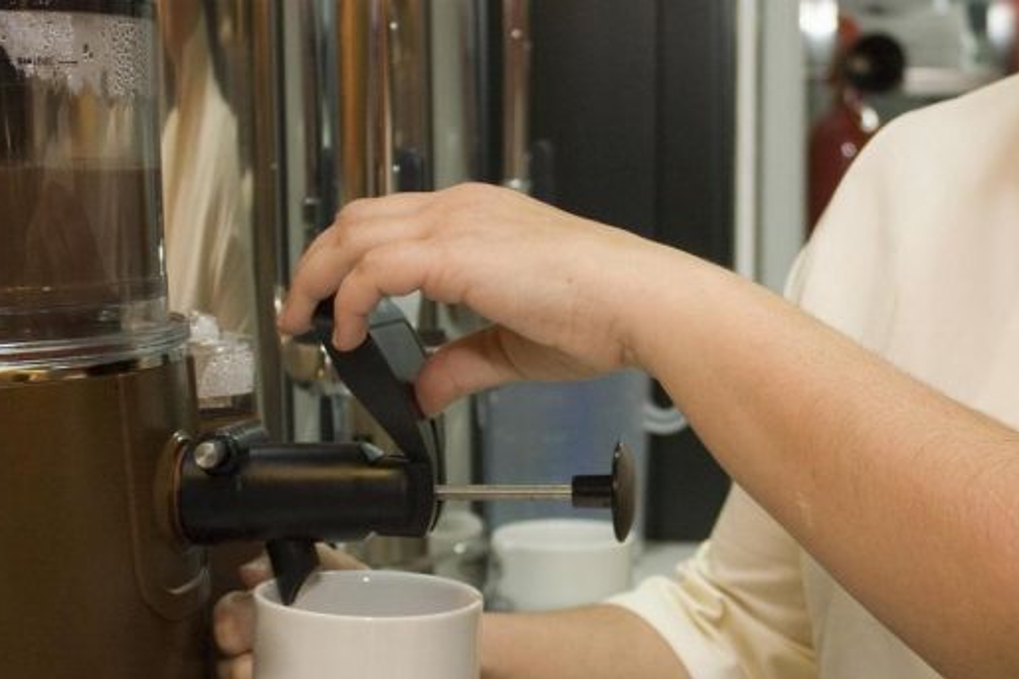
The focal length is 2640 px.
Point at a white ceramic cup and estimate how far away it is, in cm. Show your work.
Position in the image: (369, 658)
Opposite edges: (256, 672), (477, 646)
Span in the image = sqrt((477 - 256)**2 + (672 - 646)**2) = 223 px
True span ~ 8.5 cm
Distance = focal length * true span / span in the image = 2640 * 8.5 / 223 = 100.6 cm
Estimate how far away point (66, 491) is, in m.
0.945
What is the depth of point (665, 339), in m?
1.011
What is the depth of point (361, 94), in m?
1.262
